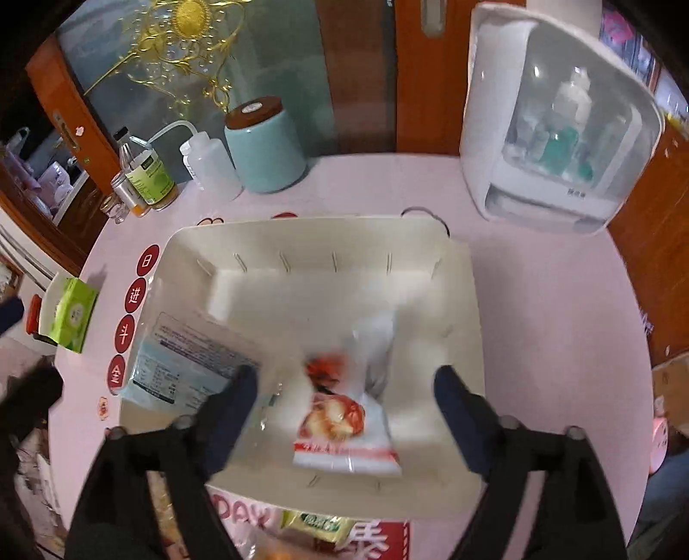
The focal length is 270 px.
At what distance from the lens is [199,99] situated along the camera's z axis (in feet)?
1.050

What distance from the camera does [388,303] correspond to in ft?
0.928

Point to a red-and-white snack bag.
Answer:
(345,414)

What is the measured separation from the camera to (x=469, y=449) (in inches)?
2.84

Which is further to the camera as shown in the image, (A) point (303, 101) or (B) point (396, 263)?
(A) point (303, 101)

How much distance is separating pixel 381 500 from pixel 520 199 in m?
0.353

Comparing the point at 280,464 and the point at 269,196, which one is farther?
the point at 269,196

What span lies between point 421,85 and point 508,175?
0.215 m

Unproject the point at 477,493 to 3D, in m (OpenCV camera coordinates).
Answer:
(0.092, 0.136, 0.127)

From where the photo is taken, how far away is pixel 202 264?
0.301 metres

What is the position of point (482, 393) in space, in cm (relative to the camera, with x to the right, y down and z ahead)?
(9.4, 6.6, 15.4)

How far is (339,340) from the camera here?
27.2cm

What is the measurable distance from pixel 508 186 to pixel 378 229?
17.1 centimetres

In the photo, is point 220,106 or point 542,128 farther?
point 220,106

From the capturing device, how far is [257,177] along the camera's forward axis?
35.5 cm

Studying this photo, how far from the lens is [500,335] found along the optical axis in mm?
254

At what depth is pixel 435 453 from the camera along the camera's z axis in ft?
0.672

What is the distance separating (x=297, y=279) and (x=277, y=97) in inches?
10.65
